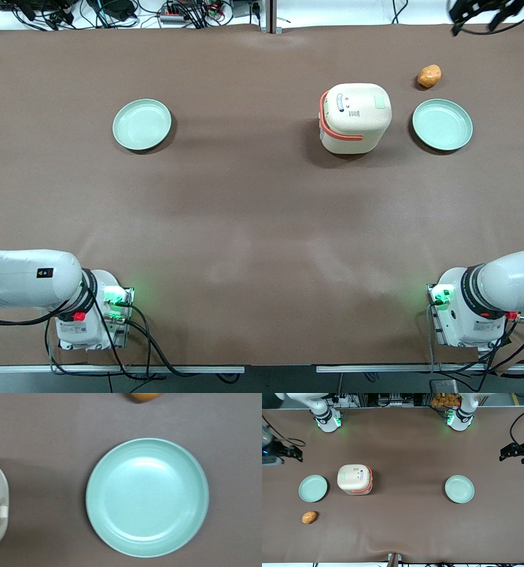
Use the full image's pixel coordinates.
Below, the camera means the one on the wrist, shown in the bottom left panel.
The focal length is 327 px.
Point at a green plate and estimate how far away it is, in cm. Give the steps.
Position in the image: (146, 497)
Edge pixels: (84, 498), (209, 498)
Size in pixels = 209 - 84 = 125 px
Physical size: about 20.3 cm
Depth = focal length * physical size / size in pixels = 327 * 20.3 / 125 = 53.1 cm
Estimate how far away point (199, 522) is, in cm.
53.4
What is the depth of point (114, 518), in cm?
55.0
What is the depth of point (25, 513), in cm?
55.6
